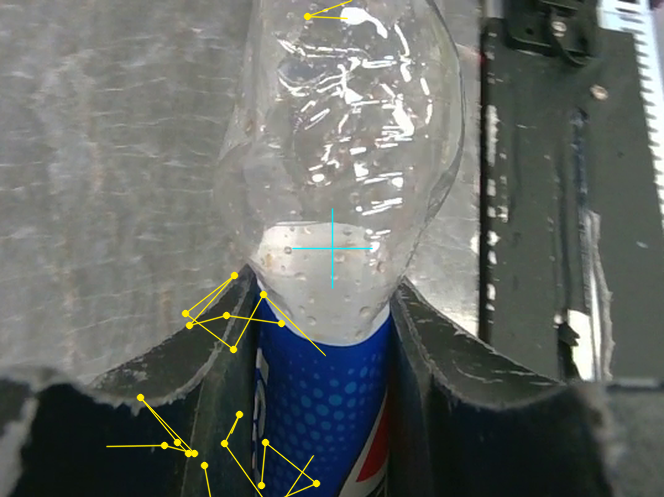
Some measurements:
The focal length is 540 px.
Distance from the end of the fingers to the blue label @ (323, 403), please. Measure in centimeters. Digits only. 4.9
